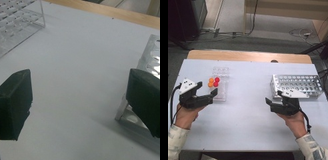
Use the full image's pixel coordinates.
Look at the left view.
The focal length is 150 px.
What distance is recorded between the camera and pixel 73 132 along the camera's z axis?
188 mm

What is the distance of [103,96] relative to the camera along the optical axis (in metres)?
0.223

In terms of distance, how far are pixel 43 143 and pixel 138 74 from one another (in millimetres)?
144

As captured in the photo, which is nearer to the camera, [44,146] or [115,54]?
[44,146]

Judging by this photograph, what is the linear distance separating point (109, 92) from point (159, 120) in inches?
5.94

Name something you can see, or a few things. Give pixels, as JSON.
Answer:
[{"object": "clear rack", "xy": [4, 30]}]

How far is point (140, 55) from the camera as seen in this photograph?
0.927 feet

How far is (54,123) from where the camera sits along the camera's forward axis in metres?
0.195

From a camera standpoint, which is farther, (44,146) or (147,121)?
(44,146)

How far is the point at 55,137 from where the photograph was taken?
0.183 meters

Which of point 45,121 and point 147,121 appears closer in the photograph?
point 147,121

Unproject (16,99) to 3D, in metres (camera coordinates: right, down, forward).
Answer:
(-0.034, 0.011, 0.077)

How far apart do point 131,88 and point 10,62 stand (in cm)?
24.2

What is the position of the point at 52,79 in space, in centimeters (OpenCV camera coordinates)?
(-4.7, -0.1, 24.3)

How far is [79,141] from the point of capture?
0.592 ft

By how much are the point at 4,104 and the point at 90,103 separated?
15.8cm

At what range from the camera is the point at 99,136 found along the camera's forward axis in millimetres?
185

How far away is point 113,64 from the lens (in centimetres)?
26.6
